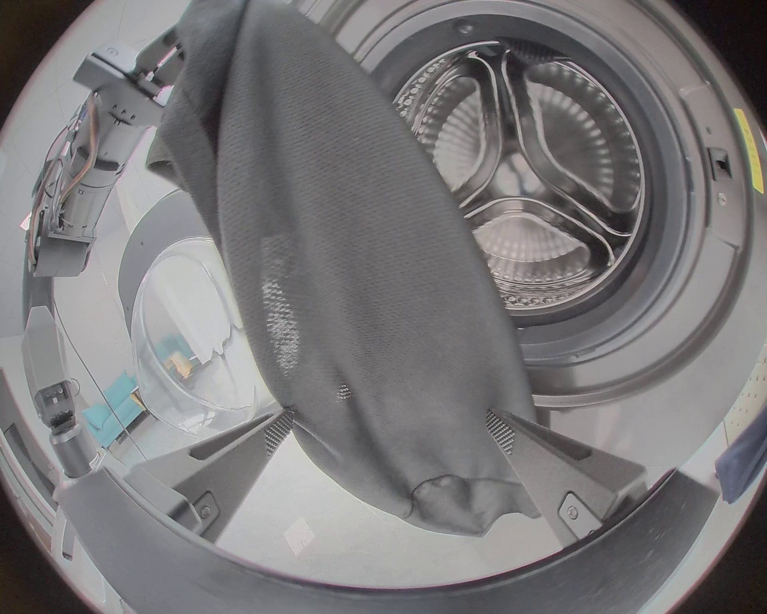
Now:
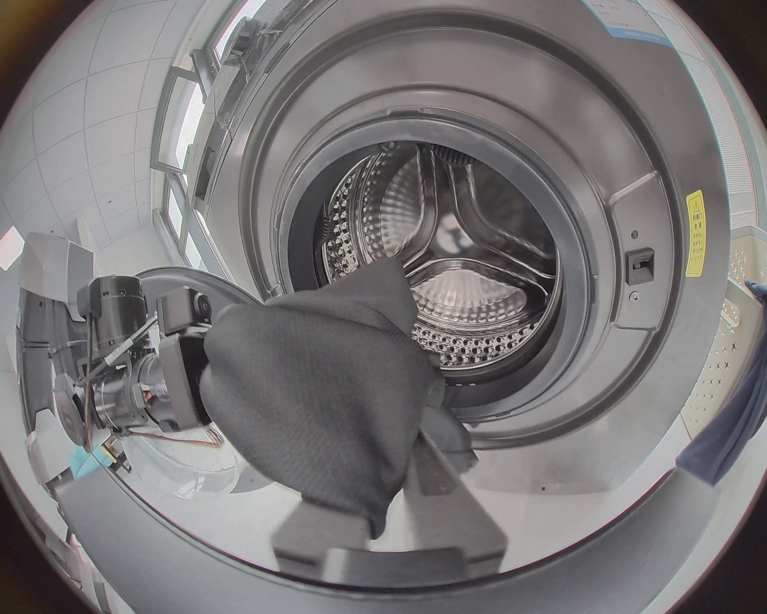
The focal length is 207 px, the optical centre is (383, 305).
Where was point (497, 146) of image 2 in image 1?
moved
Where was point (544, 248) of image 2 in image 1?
[612, 198]
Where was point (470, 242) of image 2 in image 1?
[534, 185]
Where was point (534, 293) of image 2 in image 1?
[598, 252]
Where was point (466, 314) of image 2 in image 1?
[524, 267]
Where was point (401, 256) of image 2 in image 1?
[456, 195]
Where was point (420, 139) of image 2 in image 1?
[501, 15]
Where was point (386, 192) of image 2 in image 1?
[443, 130]
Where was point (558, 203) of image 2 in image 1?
moved
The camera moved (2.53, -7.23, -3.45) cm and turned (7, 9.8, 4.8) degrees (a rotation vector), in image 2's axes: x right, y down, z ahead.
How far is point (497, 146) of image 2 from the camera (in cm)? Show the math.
Same point in image 1: it moved, so can't triangulate
Depth ~ 8.8 cm
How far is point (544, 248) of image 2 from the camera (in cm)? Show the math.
Same point in image 1: (612, 198)
Lens distortion: too large to triangulate
Depth ~ 33.4 cm
